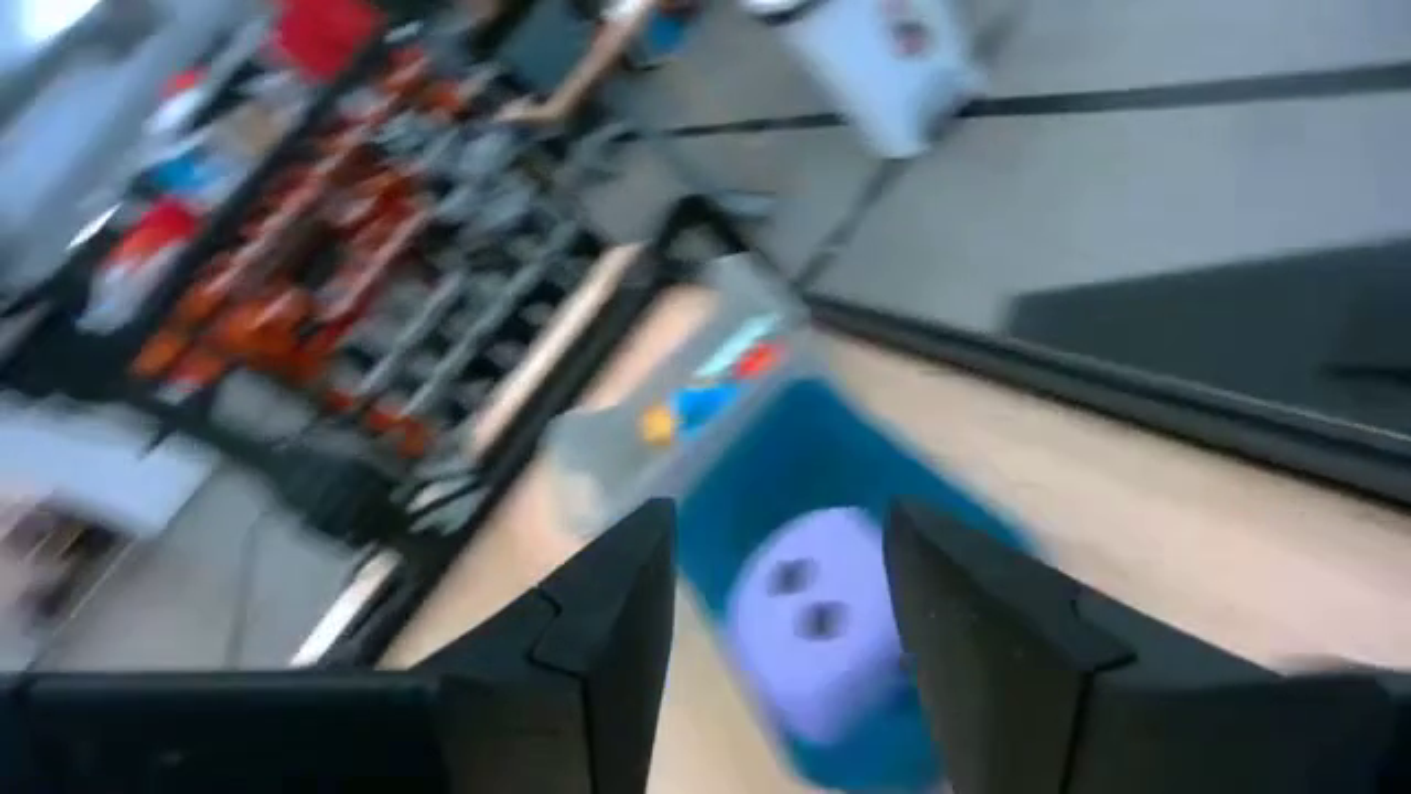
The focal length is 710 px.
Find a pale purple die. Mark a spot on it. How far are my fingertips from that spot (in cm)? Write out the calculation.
Where the fingertips would meet: pixel (777, 521), depth ~ 10.9 cm
Pale purple die: pixel (816, 642), depth ~ 27.3 cm
Ahead = object depth - fingertip depth = 27.3 - 10.9 = 16.4 cm
Right of the fingertips ~ 3.1 cm
Down from the fingertips ~ 7.5 cm
Total distance = sqrt(ahead**2 + right**2 + down**2) = sqrt(16.4**2 + 3.1**2 + 7.5**2) = 18.3 cm
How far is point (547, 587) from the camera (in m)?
0.073
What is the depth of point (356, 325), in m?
2.130
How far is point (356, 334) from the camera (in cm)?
213.5
